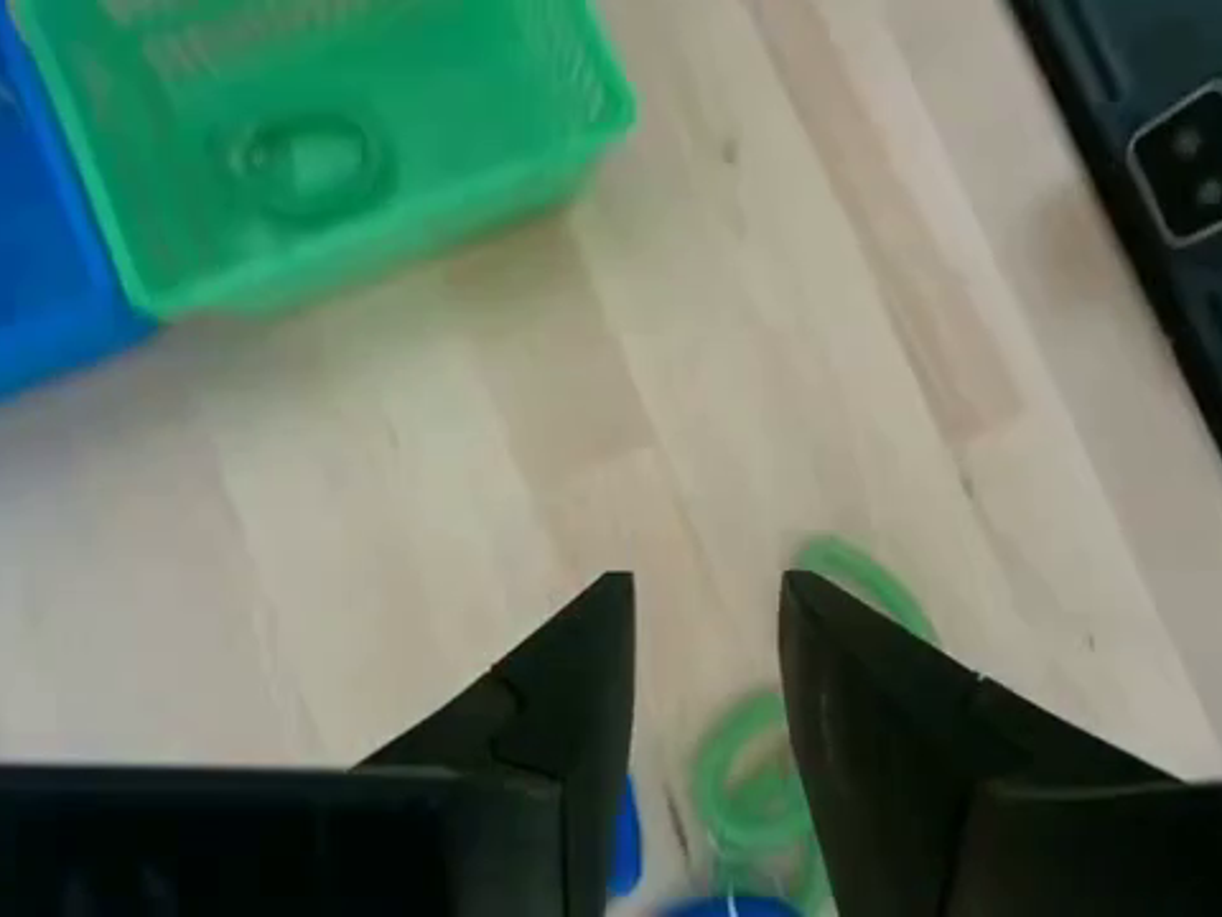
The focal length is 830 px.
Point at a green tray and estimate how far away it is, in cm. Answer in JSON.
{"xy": [311, 136], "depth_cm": 28.3}
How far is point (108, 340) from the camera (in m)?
0.26
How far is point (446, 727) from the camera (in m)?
0.06
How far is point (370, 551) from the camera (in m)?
0.28
